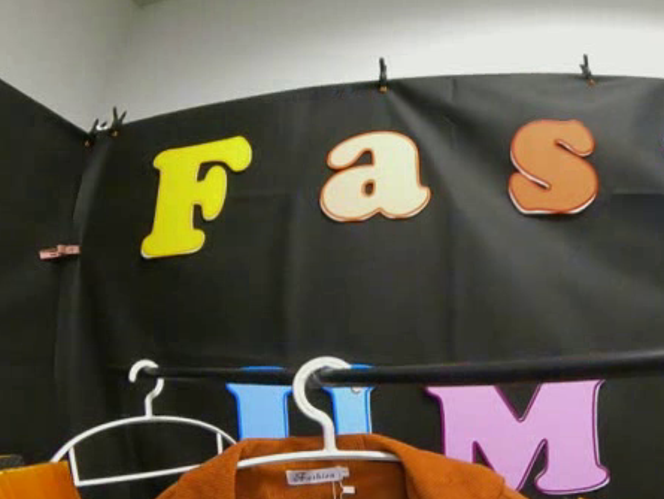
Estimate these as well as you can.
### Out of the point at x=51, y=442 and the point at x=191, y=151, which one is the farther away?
the point at x=191, y=151

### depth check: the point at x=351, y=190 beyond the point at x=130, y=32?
no

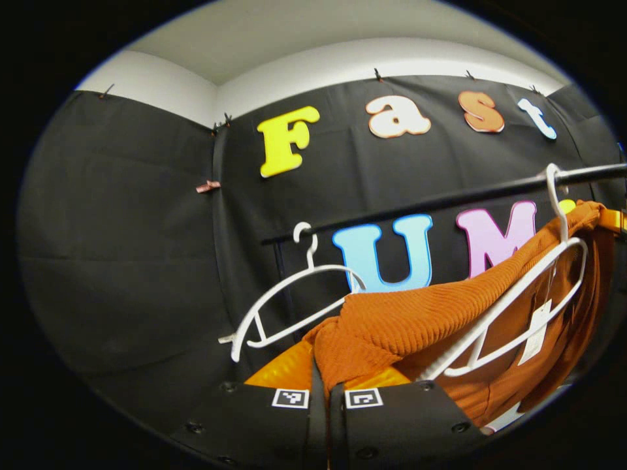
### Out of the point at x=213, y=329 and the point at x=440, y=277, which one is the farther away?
the point at x=213, y=329

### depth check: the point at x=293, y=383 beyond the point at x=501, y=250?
no

